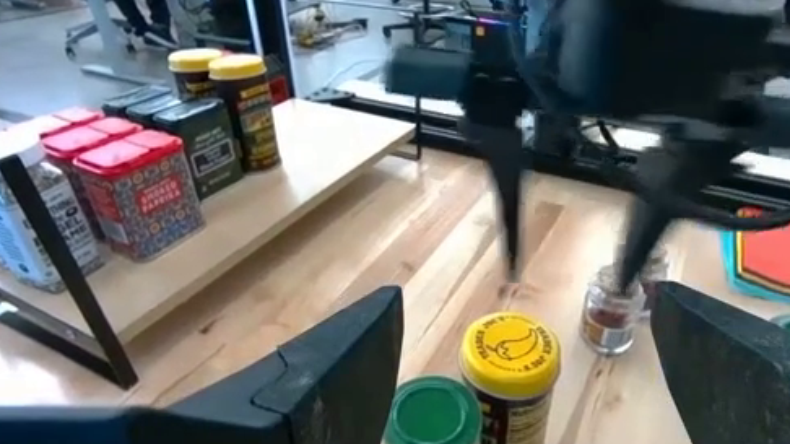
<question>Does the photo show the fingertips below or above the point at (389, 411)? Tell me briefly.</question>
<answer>The fingertips appear above the point at (389, 411) in the photo.</answer>
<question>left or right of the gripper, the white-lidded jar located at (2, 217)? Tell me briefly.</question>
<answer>Going by the photo, left.</answer>
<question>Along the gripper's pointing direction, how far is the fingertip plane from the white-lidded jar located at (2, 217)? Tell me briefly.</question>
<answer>I'd say 23.5 cm.</answer>
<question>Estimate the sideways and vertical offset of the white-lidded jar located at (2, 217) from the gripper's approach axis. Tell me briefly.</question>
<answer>Move the gripper 33.2 cm left and 6.6 cm down.</answer>
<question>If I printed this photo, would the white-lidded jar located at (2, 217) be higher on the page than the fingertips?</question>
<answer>Yes.</answer>
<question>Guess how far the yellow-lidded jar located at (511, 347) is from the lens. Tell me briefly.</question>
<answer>The yellow-lidded jar located at (511, 347) sits about 24.5 cm away.</answer>
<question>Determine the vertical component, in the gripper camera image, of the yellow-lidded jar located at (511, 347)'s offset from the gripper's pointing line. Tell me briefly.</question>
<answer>Approximately 8.6 cm down.</answer>
